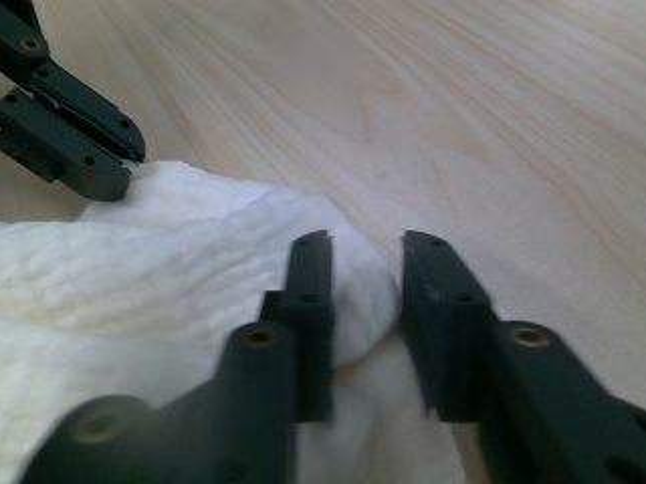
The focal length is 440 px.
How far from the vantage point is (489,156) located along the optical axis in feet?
0.42

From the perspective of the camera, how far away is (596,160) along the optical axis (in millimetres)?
121

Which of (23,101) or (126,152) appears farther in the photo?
(126,152)

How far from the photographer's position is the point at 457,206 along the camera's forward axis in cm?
12.4

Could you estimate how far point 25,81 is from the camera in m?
0.14

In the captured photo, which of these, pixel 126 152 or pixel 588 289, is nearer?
pixel 588 289

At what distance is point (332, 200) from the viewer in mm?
133

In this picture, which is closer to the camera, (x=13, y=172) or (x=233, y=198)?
(x=233, y=198)

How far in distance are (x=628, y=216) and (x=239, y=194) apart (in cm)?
10.6

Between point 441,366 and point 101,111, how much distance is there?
13.6cm

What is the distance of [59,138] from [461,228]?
0.12 m

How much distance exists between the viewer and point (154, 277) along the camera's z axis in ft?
0.32

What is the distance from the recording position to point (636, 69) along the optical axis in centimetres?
13.2

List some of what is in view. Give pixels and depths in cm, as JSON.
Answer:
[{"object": "cloth", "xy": [101, 273], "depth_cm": 9.6}]

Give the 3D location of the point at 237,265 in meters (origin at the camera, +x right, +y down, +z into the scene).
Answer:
(-0.020, 0.006, 0.105)

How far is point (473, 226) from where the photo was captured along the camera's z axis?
12.0cm

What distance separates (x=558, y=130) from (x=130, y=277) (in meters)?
0.12

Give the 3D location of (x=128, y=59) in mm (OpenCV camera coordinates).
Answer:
(-90, -84, 202)
